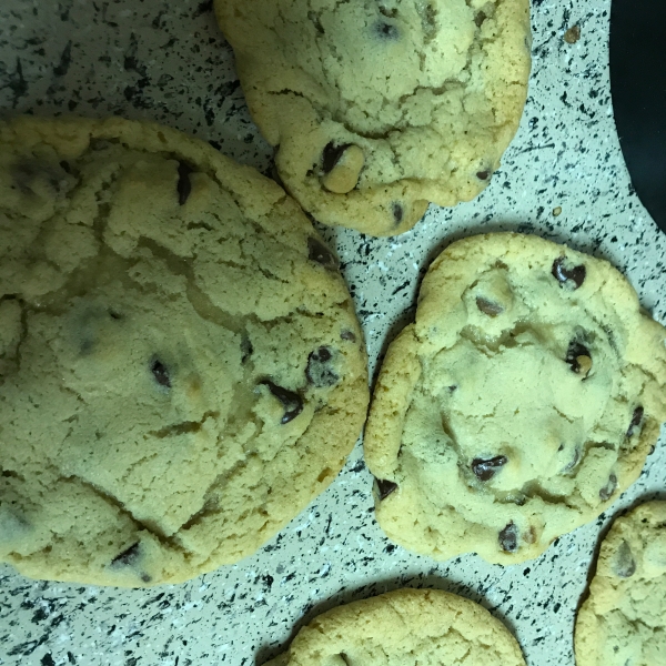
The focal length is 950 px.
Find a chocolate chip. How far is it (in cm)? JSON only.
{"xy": [183, 182], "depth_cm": 23.7}
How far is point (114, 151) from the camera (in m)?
0.235
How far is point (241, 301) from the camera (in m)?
0.242
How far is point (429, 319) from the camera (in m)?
0.271
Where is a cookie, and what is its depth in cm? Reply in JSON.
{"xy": [404, 634], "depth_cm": 28.1}
